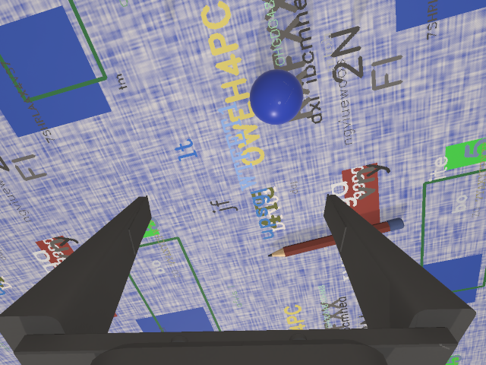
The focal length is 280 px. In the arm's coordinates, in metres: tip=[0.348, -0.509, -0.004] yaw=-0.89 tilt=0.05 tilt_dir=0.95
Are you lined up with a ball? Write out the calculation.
Ball: pixel (276, 96)
Spot straight below the gripper: (238, 167)
Offset right in the picture ~ 0.022 m
Offset up in the picture ~ 0.059 m
Picture right, in the arm's axes = (cos(yaw), sin(yaw)) = (cos(-0.89), sin(-0.89)) = (0.629, -0.777)
Picture up, in the arm's axes = (-sin(yaw), cos(yaw)) = (0.777, 0.629)
Move = offset right * picture right + offset up * picture up = 0.022 * (0.629, -0.777) + 0.059 * (0.777, 0.629) = (0.060, 0.020) m
Target = tip + move = (0.348, -0.509) + (0.060, 0.020) = (0.408, -0.489) m
Length of the move = sqrt(0.060**2 + 0.020**2) = 0.063 m
Lined up (within 0.02 m)? 0.063 >= 0.02, so no
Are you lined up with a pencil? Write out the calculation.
Pencil: pixel (329, 240)
Spot straight below the gripper: (238, 167)
Offset right in the picture ~ 0.077 m
Offset up in the picture ~ -0.065 m
Picture right, in the arm's axes = (cos(yaw), sin(yaw)) = (cos(-0.89), sin(-0.89)) = (0.629, -0.777)
Picture up, in the arm's axes = (-sin(yaw), cos(yaw)) = (0.777, 0.629)
Move = offset right * picture right + offset up * picture up = 0.077 * (0.629, -0.777) + (-0.065) * (0.777, 0.629) = (-0.002, -0.101) m
Target = tip + move = (0.348, -0.509) + (-0.002, -0.101) = (0.346, -0.610) m
Length of the move = sqrt((-0.002)**2 + (-0.101)**2) = 0.101 m
Lined up (within 0.02 m)? 0.101 >= 0.02, so no
